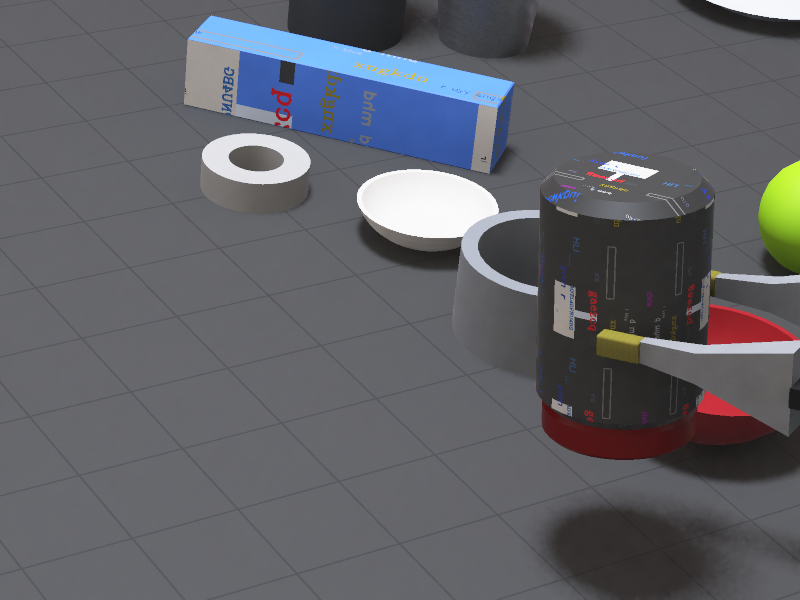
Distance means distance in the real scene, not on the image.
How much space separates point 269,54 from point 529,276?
240 millimetres

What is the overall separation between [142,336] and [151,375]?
0.038m

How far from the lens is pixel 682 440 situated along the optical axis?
3.785 feet

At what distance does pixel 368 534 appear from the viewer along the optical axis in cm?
119.5

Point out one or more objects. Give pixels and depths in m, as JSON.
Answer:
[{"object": "bowl", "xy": [424, 208], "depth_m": 1.467}]

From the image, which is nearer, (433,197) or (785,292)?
(785,292)

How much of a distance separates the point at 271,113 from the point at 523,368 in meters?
0.298

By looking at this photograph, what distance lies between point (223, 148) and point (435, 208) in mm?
127

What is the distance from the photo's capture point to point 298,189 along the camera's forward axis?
1459 mm

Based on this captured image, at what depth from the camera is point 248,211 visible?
1.451 meters

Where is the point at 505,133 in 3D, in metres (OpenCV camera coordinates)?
(0.064, -0.100, 1.539)

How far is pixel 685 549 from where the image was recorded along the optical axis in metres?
1.209

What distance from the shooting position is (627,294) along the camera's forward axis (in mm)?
1110

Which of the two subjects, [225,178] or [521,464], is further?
[225,178]

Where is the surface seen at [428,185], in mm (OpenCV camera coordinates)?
(16, -66, 1472)

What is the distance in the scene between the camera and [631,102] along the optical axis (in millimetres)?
1625

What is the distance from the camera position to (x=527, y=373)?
1.330m

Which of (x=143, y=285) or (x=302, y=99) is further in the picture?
(x=302, y=99)
